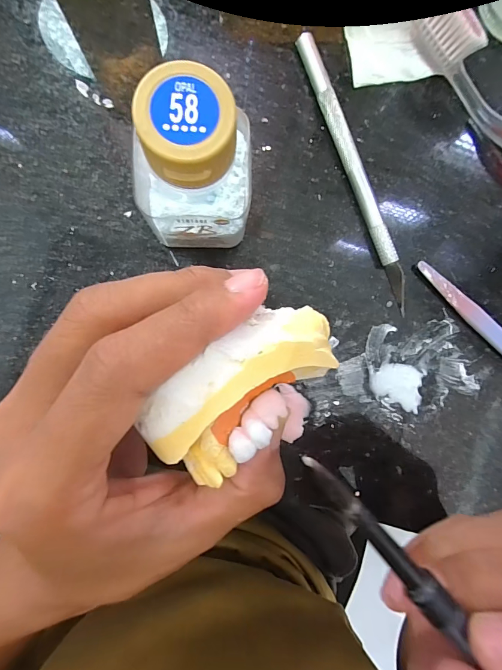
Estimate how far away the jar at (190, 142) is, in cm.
13.2
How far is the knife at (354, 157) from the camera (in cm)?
17.1
